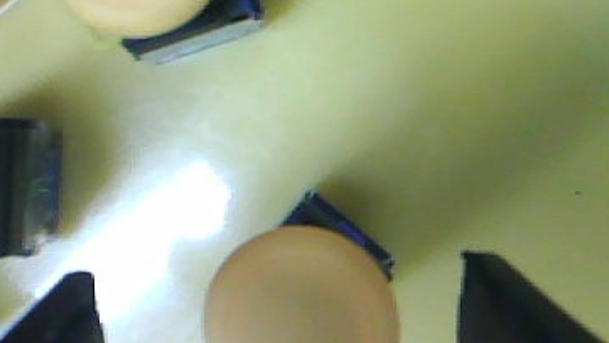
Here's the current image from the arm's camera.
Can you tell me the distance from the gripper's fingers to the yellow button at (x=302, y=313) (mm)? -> 42
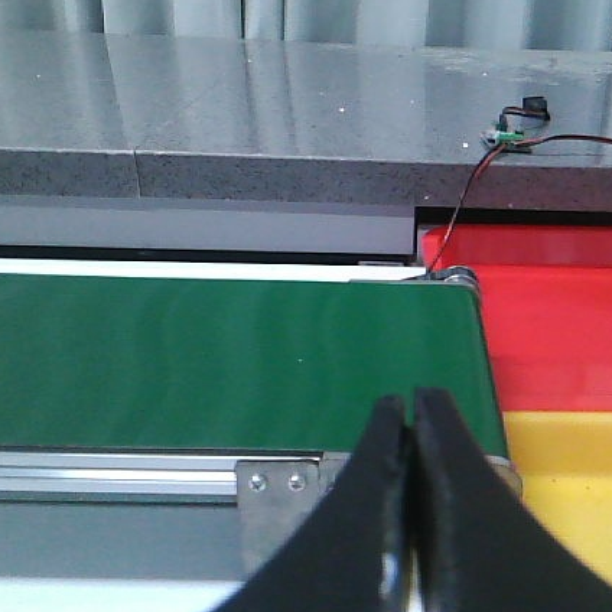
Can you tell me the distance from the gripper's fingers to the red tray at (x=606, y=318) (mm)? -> 439
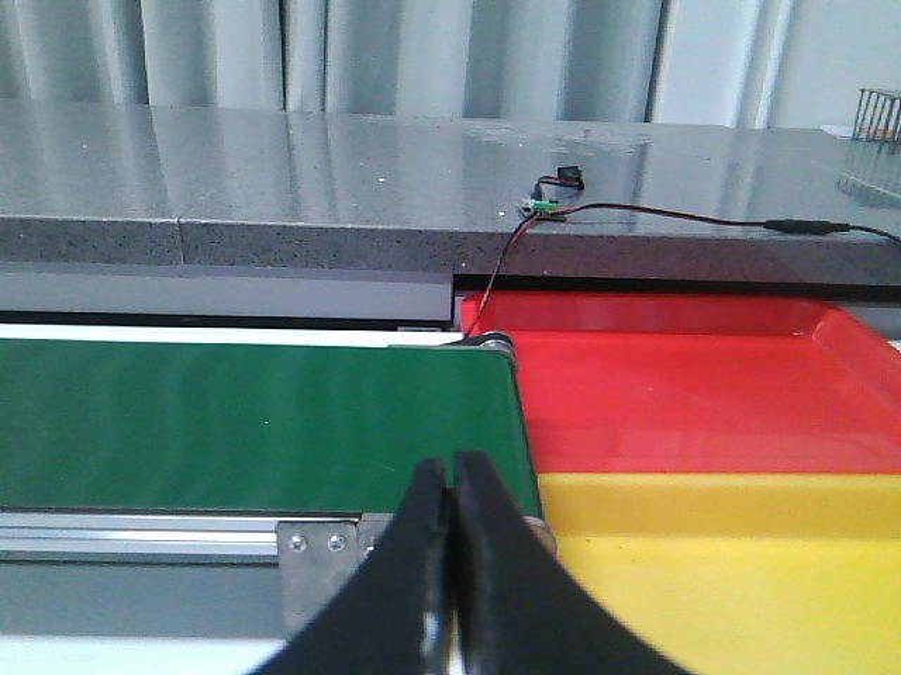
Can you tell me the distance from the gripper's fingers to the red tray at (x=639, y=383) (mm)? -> 437
